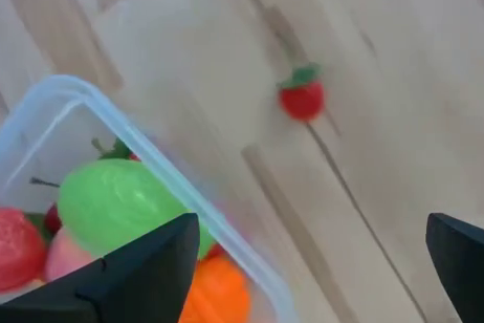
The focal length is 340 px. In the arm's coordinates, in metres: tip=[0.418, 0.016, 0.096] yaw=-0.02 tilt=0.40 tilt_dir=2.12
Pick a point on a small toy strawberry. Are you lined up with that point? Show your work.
Small toy strawberry: pixel (300, 90)
Going straight down, the gripper lands at: (344, 196)
Error right in the image ~ -0.023 m
Error up in the image ~ 0.061 m
Image right, in the arm's axes = (cos(yaw), sin(yaw)) = (cos(-0.02), sin(-0.02)) = (1.000, -0.020)
Image up, in the arm's axes = (-sin(yaw), cos(yaw)) = (0.020, 1.000)
Move = error right * image right + error up * image up = -0.023 * (1.000, -0.020) + 0.061 * (0.020, 1.000) = (-0.022, 0.061) m
Goal = tip + move = (0.418, 0.016) + (-0.022, 0.061) = (0.396, 0.077) m
Length of the move = sqrt((-0.022)**2 + 0.061**2) = 0.065 m
Lined up (within 0.02 m)? 0.065 >= 0.02, so no
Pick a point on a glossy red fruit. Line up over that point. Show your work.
Glossy red fruit: pixel (0, 240)
Going straight down, the gripper lands at: (344, 196)
Error right in the image ~ -0.169 m
Error up in the image ~ -0.020 m
Image right, in the arm's axes = (cos(yaw), sin(yaw)) = (cos(-0.02), sin(-0.02)) = (1.000, -0.020)
Image up, in the arm's axes = (-sin(yaw), cos(yaw)) = (0.020, 1.000)
Move = error right * image right + error up * image up = -0.169 * (1.000, -0.020) + (-0.020) * (0.020, 1.000) = (-0.169, -0.017) m
Goal = tip + move = (0.418, 0.016) + (-0.169, -0.017) = (0.249, -0.001) m
Length of the move = sqrt((-0.169)**2 + (-0.017)**2) = 0.170 m
Lined up already (within 0.02 m)? 0.170 >= 0.02, so no
